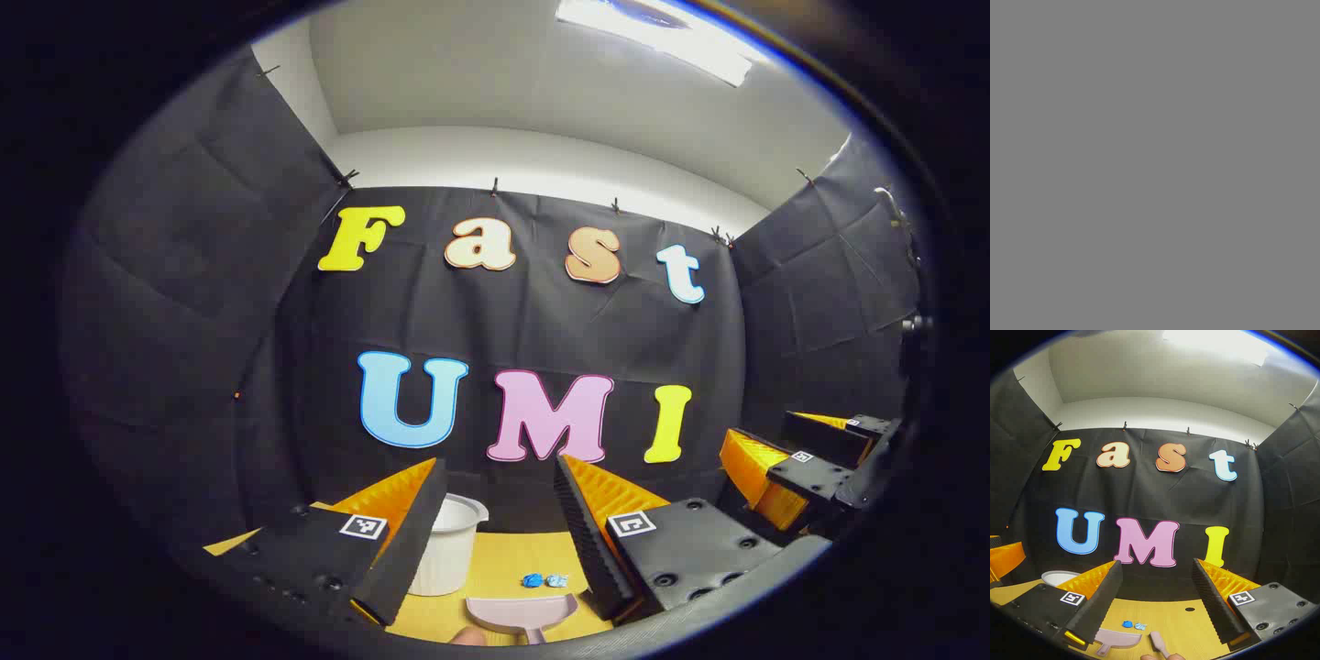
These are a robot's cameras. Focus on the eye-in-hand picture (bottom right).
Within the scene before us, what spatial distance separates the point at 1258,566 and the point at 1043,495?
1.476m

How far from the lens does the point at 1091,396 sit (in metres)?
1.783

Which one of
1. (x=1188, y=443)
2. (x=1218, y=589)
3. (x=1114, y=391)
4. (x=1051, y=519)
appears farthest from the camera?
(x=1114, y=391)

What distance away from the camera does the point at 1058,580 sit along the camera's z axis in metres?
0.405

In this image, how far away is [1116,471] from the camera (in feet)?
2.767

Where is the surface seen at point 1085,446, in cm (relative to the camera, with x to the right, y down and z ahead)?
(-48.4, -38.3, 89.7)

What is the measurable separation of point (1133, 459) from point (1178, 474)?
0.293 meters

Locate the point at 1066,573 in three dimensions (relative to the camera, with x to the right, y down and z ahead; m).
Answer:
(-0.386, 0.381, 0.463)

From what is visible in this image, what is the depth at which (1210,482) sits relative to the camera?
87.3 centimetres

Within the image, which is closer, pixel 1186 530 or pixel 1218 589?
pixel 1218 589

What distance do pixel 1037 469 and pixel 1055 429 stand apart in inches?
16.03

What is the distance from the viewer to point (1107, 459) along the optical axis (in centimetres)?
87.2

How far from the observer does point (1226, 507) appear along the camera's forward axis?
32.04 inches

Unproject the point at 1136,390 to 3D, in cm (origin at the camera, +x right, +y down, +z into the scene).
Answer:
(-30.4, -190.7, 177.0)

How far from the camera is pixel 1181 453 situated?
94.2cm

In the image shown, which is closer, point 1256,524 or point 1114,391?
point 1256,524

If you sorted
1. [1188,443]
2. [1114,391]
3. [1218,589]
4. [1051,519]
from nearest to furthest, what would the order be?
[1218,589]
[1051,519]
[1188,443]
[1114,391]

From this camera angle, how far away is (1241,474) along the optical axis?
92.3 cm

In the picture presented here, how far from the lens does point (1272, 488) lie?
0.795m

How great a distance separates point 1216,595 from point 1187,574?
0.730 m

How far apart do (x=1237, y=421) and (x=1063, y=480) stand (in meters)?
2.526

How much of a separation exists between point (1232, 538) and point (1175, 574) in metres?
0.407

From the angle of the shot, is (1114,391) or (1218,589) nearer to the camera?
(1218,589)
